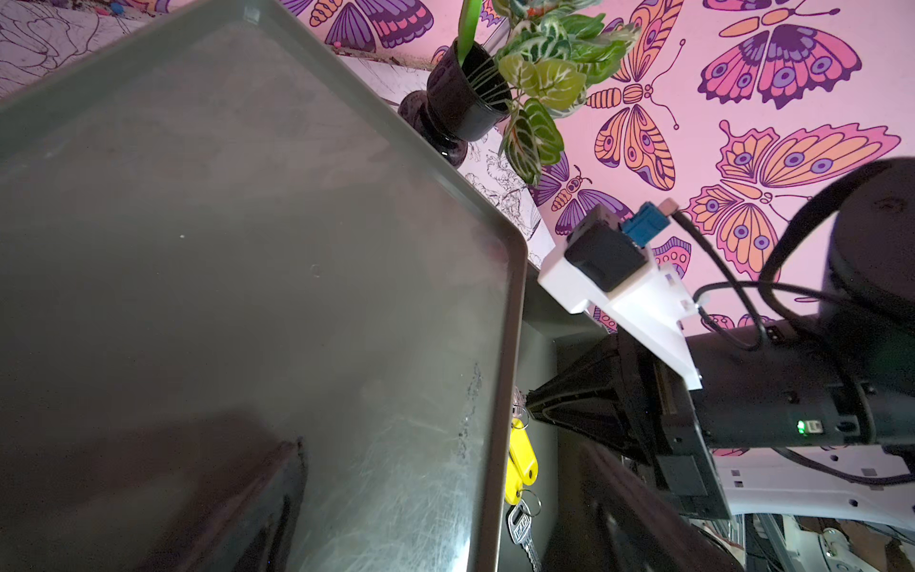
Say whether the yellow oblong tag at (522, 455) is left of the gripper.
No
Measure the gap from the fingertips to the black pot at (446, 112). In cm, please.
34.5
Distance from the jaw tips to the yellow oblong tag at (522, 455) along the approach axis in cm?
9.2
